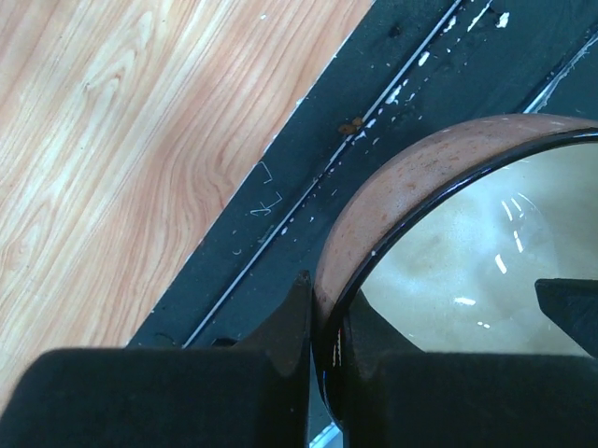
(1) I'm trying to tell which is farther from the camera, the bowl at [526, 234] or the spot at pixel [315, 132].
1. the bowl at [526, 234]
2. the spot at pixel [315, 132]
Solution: 2. the spot at pixel [315, 132]
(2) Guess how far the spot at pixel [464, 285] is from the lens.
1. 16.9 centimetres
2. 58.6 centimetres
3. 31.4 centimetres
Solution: 1. 16.9 centimetres
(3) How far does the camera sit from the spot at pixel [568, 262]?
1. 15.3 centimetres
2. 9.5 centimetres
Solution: 1. 15.3 centimetres
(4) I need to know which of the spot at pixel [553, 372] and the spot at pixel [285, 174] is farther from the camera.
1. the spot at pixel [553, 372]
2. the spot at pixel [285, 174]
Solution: 2. the spot at pixel [285, 174]
